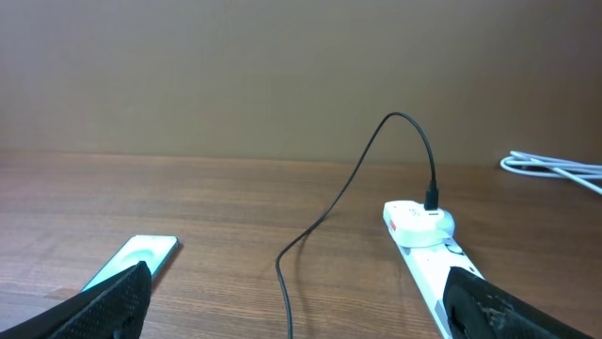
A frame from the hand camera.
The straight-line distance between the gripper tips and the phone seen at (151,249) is three hundred forty-nine millimetres.
